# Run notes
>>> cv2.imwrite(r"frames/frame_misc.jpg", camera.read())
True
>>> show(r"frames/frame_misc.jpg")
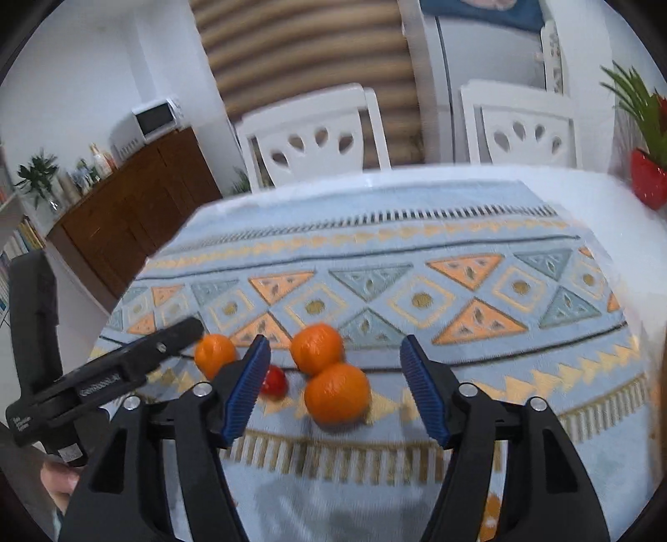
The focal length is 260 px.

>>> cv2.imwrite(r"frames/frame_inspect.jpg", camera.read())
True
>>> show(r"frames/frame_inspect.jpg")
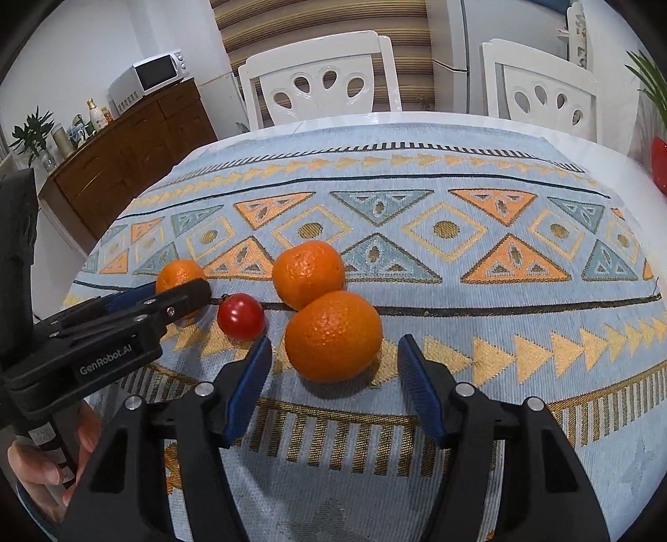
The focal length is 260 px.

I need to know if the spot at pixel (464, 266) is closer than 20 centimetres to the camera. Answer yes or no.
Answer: yes
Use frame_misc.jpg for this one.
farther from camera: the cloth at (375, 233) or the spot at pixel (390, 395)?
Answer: the cloth at (375, 233)
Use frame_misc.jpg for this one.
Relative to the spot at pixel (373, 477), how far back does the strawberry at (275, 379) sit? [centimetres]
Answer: ~5.3 centimetres
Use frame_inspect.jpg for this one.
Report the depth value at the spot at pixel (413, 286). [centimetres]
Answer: ~14.8 centimetres
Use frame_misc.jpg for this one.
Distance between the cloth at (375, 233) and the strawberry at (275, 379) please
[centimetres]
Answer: ~19.8 centimetres
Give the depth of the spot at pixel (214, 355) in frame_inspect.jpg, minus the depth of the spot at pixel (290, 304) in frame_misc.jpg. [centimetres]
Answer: -11.0 centimetres
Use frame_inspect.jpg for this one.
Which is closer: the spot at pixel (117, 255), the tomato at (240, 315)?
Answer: the tomato at (240, 315)
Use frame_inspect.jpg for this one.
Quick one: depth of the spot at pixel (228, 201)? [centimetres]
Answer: ~24.5 centimetres
